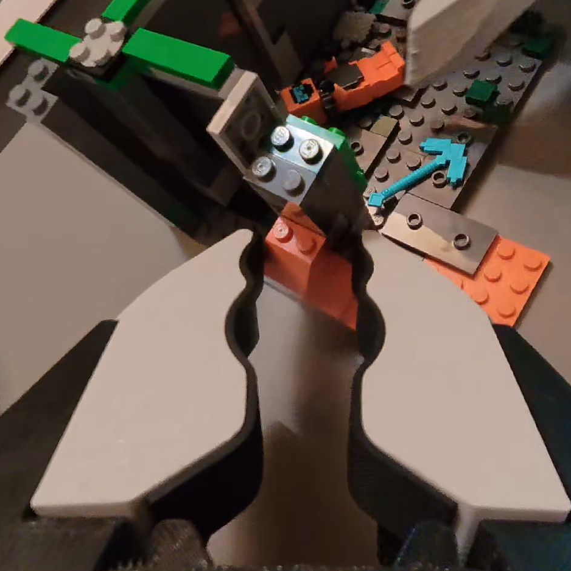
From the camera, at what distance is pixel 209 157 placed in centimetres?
15.9

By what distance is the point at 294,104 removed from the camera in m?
0.169

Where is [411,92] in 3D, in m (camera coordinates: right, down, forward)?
(0.045, -0.069, 0.170)

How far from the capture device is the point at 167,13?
135 mm

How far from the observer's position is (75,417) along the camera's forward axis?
7.6 cm

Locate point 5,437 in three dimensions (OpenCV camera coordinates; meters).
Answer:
(-0.040, 0.022, 0.073)

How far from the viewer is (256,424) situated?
7.7 centimetres

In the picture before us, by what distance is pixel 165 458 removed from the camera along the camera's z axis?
0.228ft

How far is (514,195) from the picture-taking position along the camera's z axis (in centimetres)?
15.2

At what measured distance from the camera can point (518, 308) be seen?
0.450ft

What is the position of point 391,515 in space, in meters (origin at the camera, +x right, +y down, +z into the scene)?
(0.016, 0.034, 0.072)

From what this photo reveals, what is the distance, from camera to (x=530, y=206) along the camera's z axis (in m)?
0.149
